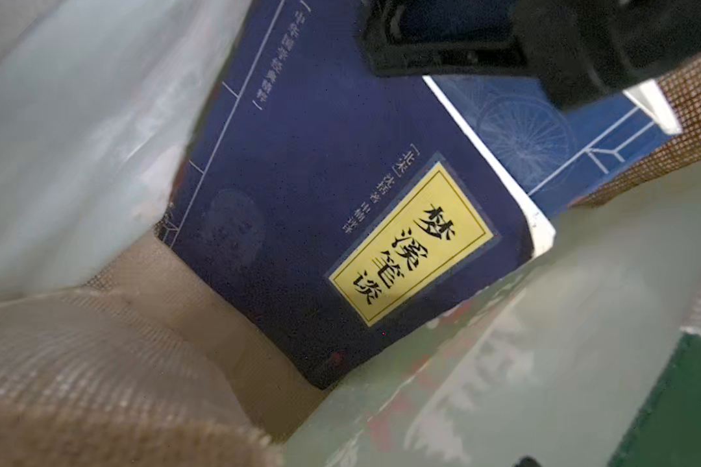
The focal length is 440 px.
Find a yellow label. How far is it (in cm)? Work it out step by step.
Position in the image: (431, 230)
Endpoints: (383, 219), (431, 281)
Size in the image = √((431 - 383)² + (281 - 219)²) = 78 px
Physical size ≈ 3.4 cm
Depth = focal length · physical size / size in the image = 440 · 3.4 / 78 = 19.2 cm
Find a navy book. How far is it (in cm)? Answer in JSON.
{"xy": [349, 214], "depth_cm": 19.2}
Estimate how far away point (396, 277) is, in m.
0.200
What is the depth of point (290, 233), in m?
0.213
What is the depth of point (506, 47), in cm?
11.0
